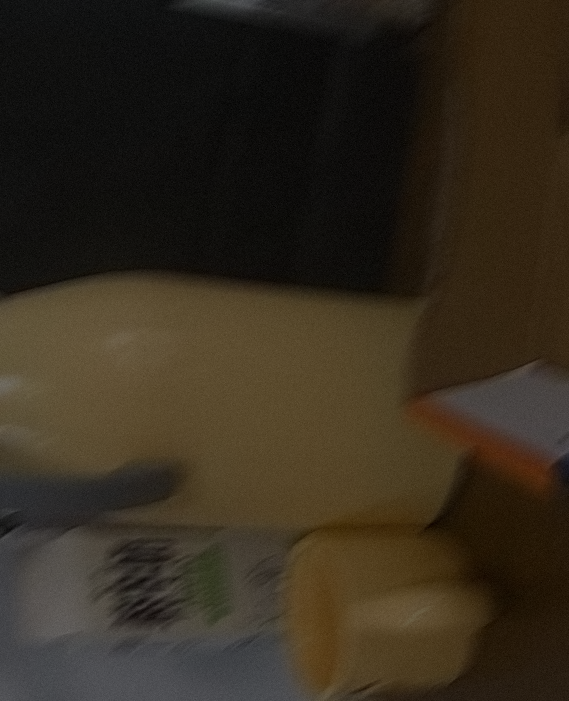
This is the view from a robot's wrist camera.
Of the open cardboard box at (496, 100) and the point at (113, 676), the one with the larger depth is the point at (113, 676).
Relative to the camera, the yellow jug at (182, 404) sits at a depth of 14.3 inches.
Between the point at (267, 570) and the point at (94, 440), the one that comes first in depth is the point at (94, 440).
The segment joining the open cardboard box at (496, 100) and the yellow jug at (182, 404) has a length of 8.0 inches.
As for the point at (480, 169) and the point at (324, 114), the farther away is the point at (324, 114).
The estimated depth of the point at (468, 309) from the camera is 12.8 inches.
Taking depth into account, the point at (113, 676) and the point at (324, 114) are 21.7 inches apart.
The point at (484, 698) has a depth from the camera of 14.5 inches.
